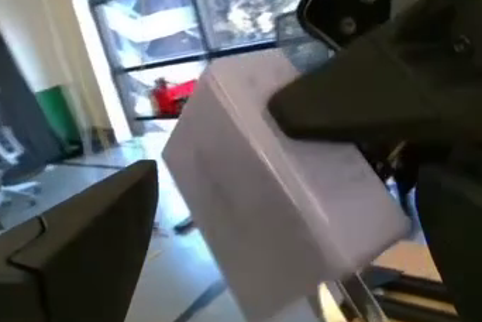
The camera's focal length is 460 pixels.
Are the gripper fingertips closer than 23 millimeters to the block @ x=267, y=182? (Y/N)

Y

